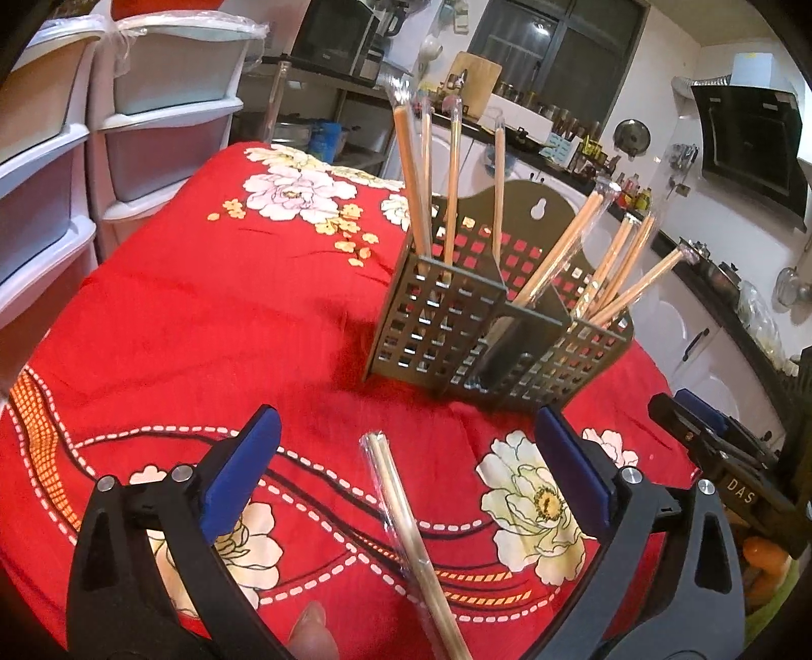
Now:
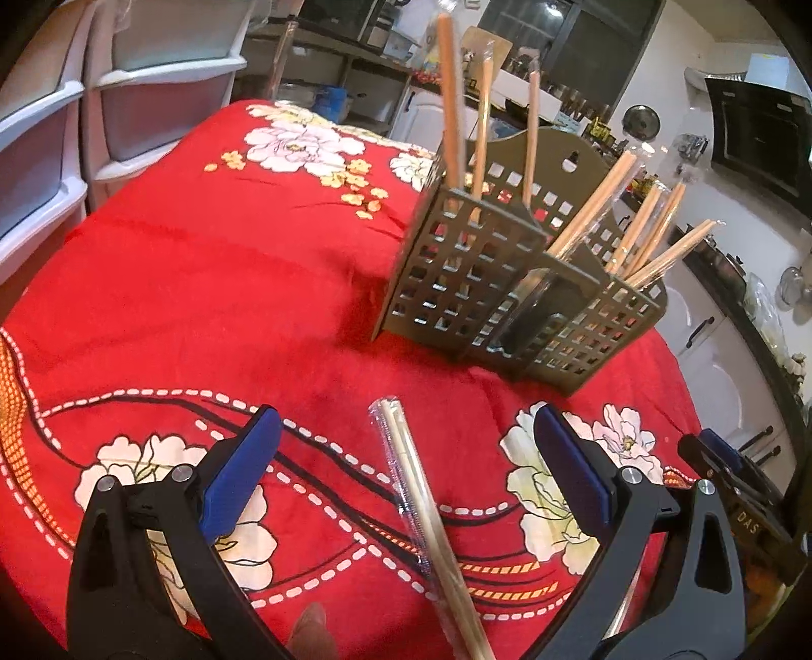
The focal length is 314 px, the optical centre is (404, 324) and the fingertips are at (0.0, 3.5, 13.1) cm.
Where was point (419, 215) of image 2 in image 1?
[394, 278]
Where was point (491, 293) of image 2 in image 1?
[462, 339]
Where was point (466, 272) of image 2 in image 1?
[438, 323]
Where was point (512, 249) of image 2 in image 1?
[477, 302]
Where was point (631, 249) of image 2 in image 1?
[602, 283]
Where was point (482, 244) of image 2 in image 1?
[450, 300]
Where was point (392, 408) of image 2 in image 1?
[379, 441]
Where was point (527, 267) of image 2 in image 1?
[491, 317]
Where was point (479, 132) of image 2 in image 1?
[449, 192]
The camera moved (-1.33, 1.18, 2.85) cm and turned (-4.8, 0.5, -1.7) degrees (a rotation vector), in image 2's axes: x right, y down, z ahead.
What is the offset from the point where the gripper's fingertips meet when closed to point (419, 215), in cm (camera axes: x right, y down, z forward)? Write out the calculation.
In image 1: (394, 278)
Lens distortion: too large to triangulate
Depth by eye ≈ 14.4 cm
Right of the camera ≈ 0.7 cm
Down from the camera ≈ -5.2 cm
Offset = (right, down, depth) − fingertips = (0.7, -5.2, 14.4) − (0.0, 3.5, 13.1) = (0.7, -8.7, 1.3) cm
Between the fingers? no
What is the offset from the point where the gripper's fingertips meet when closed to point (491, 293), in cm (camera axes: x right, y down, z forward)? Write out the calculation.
In image 1: (462, 339)
Lens distortion: small
Without the rotation = (462, 339) rotated by (4.8, -0.5, 1.7) degrees = (459, 314)
Shift in x = 459 − 491 = -32 px
Pixels from centre = 459 − 404 = 55 px
Depth = (focal length × move right − pixels from centre × move ahead) ÷ shift = (314 × (-1.33) − 55 × 2.85) ÷ (-32) = (-417.62 − 156.75) ÷ (-32) = -574.37 ÷ (-32) = 17.9 cm
Right of the camera = (x − centre x) × depth ÷ focal length = (491 − 404) × 17.9 ÷ 314 = 5.0 cm
Down from the camera = (y − centre y) × depth ÷ focal length = (293 − 324) × 17.9 ÷ 314 = -1.8 cm
Offset = (right, down, depth) − fingertips = (5.0, -1.8, 17.9) − (0.0, 3.5, 13.1) = (5.0, -5.3, 4.8) cm
Between the fingers? no
